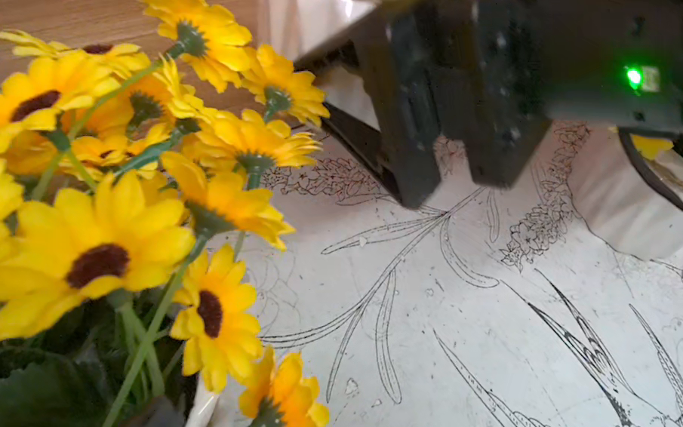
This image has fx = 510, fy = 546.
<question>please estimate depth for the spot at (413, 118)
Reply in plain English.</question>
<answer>The spot at (413, 118) is at a depth of 157 millimetres.</answer>
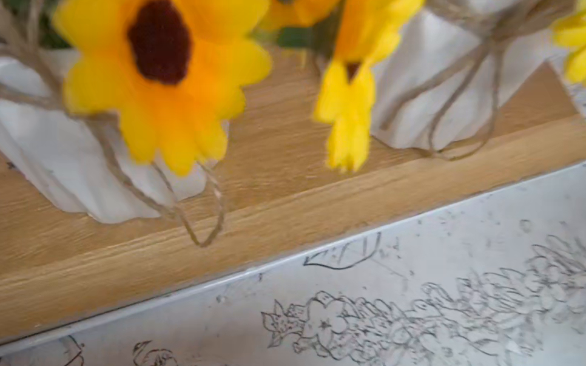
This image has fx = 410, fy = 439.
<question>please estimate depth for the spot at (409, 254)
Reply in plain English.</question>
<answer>The spot at (409, 254) is at a depth of 189 millimetres.</answer>
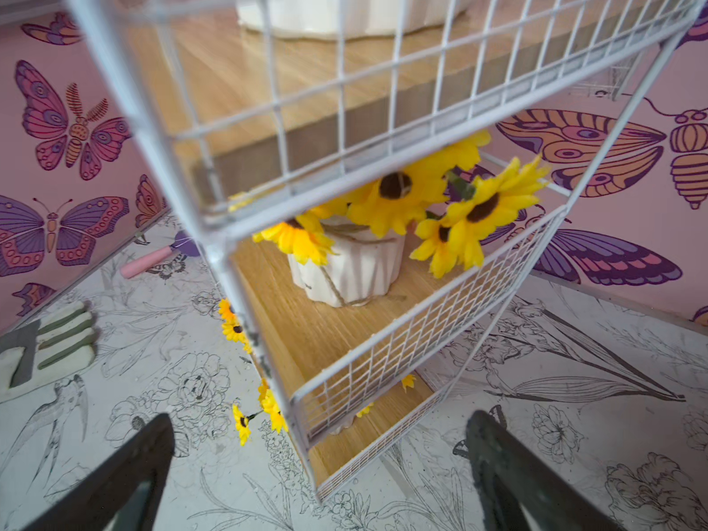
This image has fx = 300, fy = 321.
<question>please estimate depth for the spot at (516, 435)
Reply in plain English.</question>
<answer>The spot at (516, 435) is at a depth of 410 millimetres.</answer>
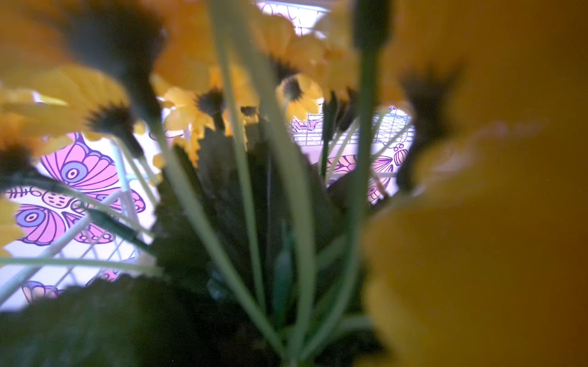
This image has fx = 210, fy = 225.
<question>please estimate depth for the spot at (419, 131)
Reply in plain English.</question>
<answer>The spot at (419, 131) is at a depth of 68 millimetres.</answer>
